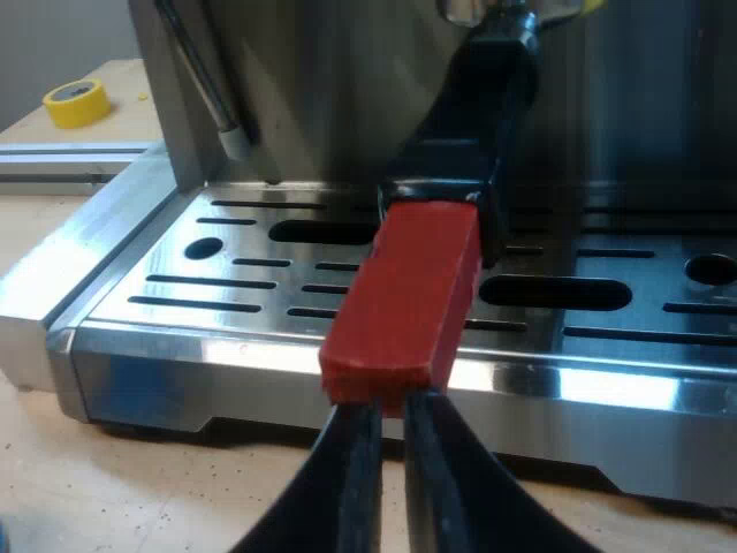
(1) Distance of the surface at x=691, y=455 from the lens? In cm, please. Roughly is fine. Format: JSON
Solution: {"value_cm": 23}
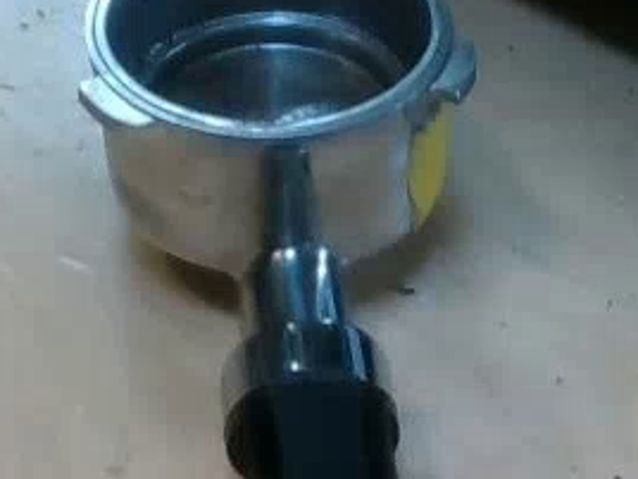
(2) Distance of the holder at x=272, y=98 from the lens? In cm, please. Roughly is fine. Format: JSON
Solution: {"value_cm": 26}
